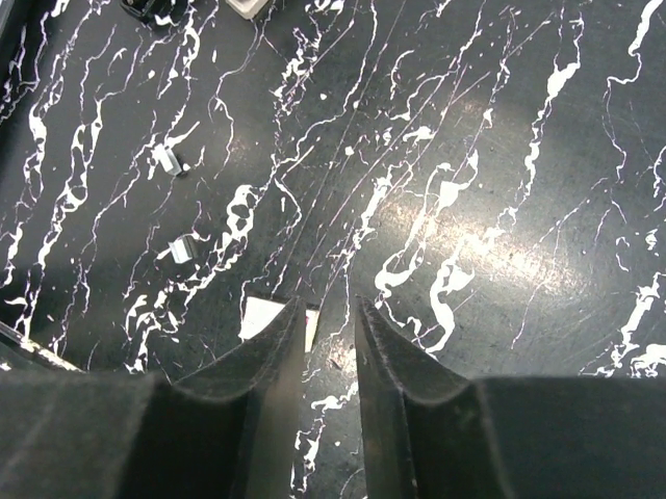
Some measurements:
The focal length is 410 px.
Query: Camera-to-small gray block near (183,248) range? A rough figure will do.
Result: approximately 33 cm
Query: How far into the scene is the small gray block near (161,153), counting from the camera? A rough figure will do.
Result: approximately 33 cm
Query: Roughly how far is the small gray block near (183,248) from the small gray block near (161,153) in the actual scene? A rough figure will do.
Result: approximately 8 cm
